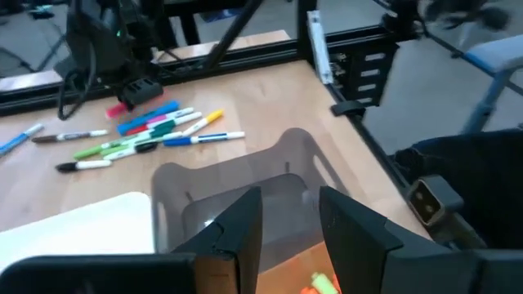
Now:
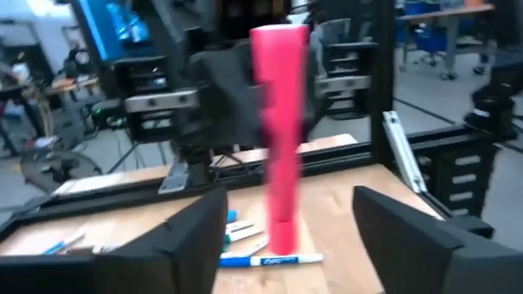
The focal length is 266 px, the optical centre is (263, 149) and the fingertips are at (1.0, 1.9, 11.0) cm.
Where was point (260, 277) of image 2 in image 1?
[198, 147]
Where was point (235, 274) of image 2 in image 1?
[179, 147]
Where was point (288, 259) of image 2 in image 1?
[219, 137]
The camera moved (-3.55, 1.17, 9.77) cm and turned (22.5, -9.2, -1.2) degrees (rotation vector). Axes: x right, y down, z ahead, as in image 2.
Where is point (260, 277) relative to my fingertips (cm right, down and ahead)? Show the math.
In image 1: (198, 147)
Lens distortion: small
With the camera's turn undone = (198, 147) rotated by (-22.5, 9.2, 1.2) degrees = (238, 255)
Parallax in x = 238 - 260 = -22 px
Pixels from centre = 238 - 263 = -25 px
Depth = (focal length · move right - pixels from centre · move ahead) / parallax = (266 · (-3.55) - (-25) · 9.77) / (-22) = (-944.3 - (-244.25)) / (-22) = -700.05 / (-22) = 31.8 cm
Right of the camera = (x - centre x) · depth / focal length = (260 - 263) · 31.8 / 266 = -0.4 cm
Down from the camera = (y - centre y) · depth / focal length = (277 - 149) · 31.8 / 266 = 15.3 cm
From the fingertips = (right, down, depth) - fingertips = (-0.4, 15.3, 31.8) - (1.0, 1.9, 11.0) = (-1.4, 13.4, 20.8) cm
Is that point where the fingertips would close? no
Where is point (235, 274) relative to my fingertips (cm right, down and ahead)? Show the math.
In image 1: (179, 147)
Lens distortion: small, but the shift is too small to rely on once the turn is undone
Depth by eye ≈ 33.0 cm
Right of the camera ≈ -3.5 cm
Down from the camera ≈ 15.7 cm
From the fingertips = (right, down, depth) - fingertips = (-3.5, 15.7, 33.0) - (1.0, 1.9, 11.0) = (-4.5, 13.8, 22.0) cm
Is that point where the fingertips would close? no
